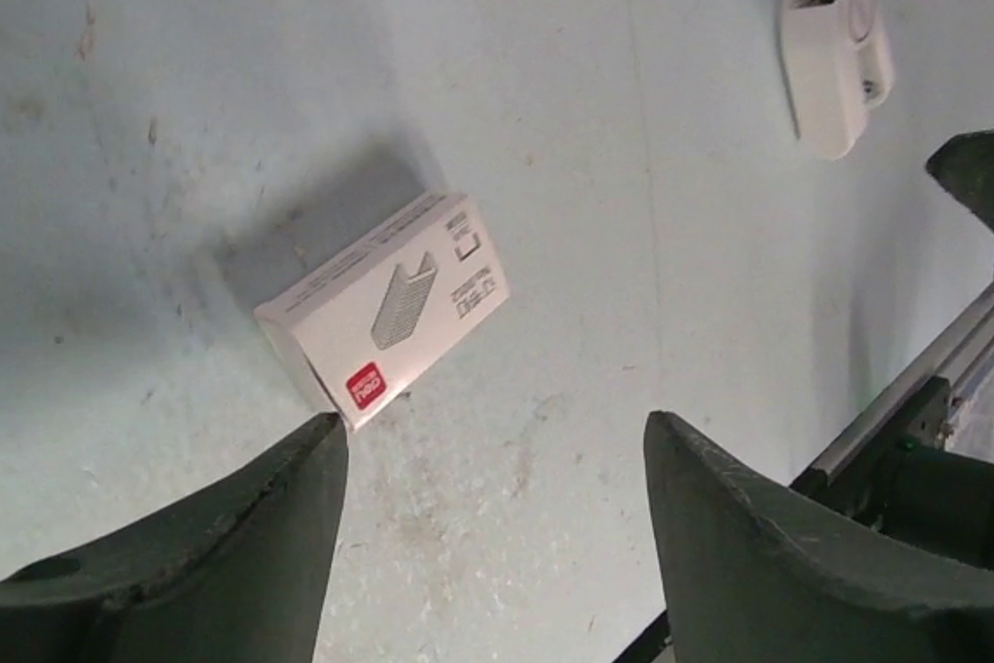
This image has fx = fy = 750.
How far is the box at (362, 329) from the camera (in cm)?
17.6
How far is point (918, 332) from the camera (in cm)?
47.4
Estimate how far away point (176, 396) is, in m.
0.15
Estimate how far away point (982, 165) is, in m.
0.22
